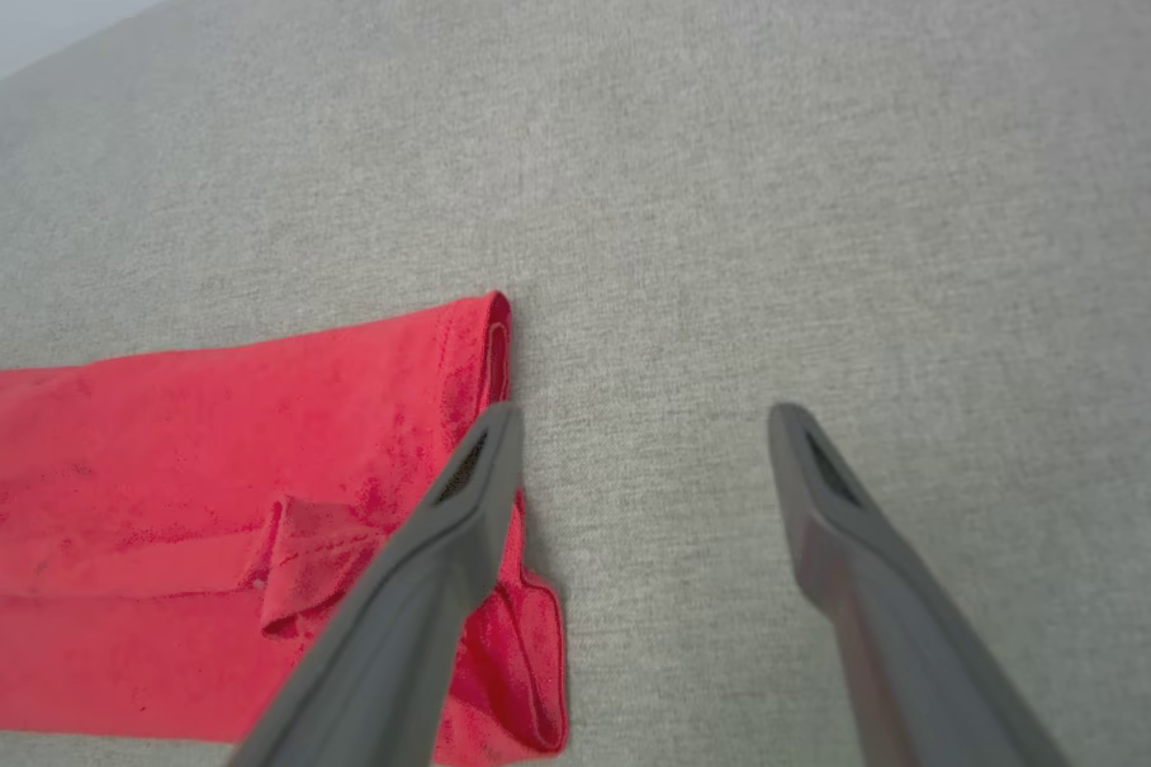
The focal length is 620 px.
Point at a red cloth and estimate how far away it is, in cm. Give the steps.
Pixel: (112, 521)
Edges: (148, 355), (199, 737)
Size in the image = √((199 - 148)² + (737 - 355)²) = 385 px
Actual size ≈ 13.0 cm
Depth = focal length × actual size / size in the image = 620 × 13.0 / 385 = 20.9 cm
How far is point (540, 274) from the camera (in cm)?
20.3
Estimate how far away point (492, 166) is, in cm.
22.4
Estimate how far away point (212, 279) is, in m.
0.24
